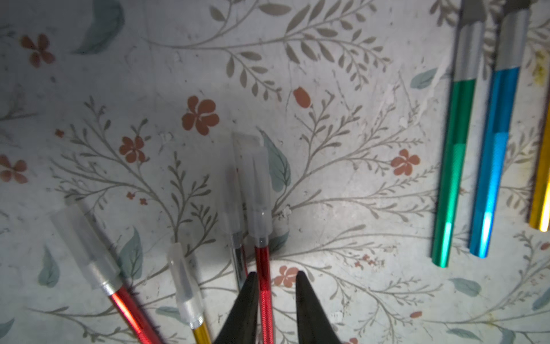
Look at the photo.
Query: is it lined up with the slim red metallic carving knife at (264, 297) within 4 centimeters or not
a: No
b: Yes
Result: b
